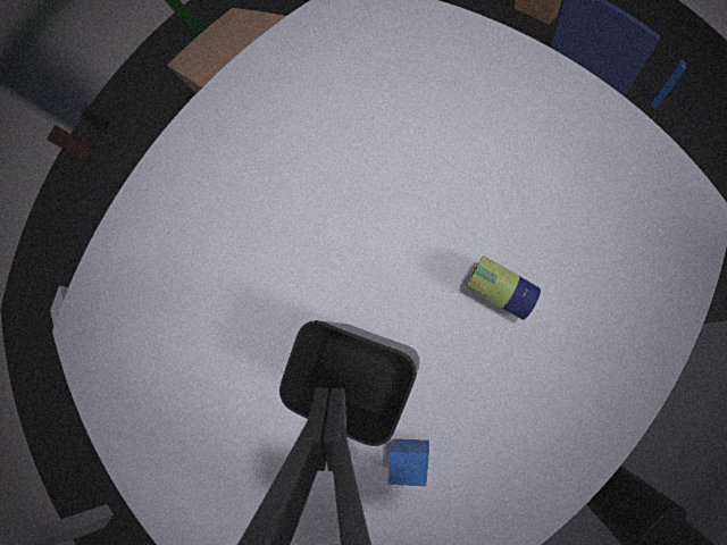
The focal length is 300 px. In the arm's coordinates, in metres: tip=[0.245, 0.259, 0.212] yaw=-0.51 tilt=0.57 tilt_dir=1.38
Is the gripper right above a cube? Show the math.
Cube: pixel (409, 462)
Where the gripper would land: (380, 369)
Gap right in the picture ≈ 0.032 m
Gap up in the picture ≈ -0.080 m
Picture right, in the arm's axes = (cos(yaw), sin(yaw)) = (cos(-0.51), sin(-0.51)) = (0.873, -0.488)
Picture up, in the arm's axes = (-sin(yaw), cos(yaw)) = (0.488, 0.873)
Move = gap right × picture right + gap up × picture up = 0.032 × (0.873, -0.488) + (-0.080) × (0.488, 0.873) = (-0.011, -0.085) m
New position = tip + move = (0.245, 0.259) + (-0.011, -0.085) = (0.234, 0.174) m
Length of the move = √((-0.011)² + (-0.085)²) = 0.086 m
Lined up (within 0.02 m)? 0.086 ≥ 0.02, so no
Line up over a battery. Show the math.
Battery: pixel (503, 287)
Where the gripper would land: (380, 369)
Gap right in the picture ≈ 0.109 m
Gap up in the picture ≈ 0.070 m
Picture right, in the arm's axes = (cos(yaw), sin(yaw)) = (cos(-0.51), sin(-0.51)) = (0.873, -0.488)
Picture up, in the arm's axes = (-sin(yaw), cos(yaw)) = (0.488, 0.873)
Move = gap right × picture right + gap up × picture up = 0.109 × (0.873, -0.488) + 0.070 × (0.488, 0.873) = (0.129, 0.008) m
New position = tip + move = (0.245, 0.259) + (0.129, 0.008) = (0.374, 0.267) m
Length of the move = √(0.129² + 0.008²) = 0.129 m
Lined up already (within 0.02 m)? 0.129 ≥ 0.02, so no
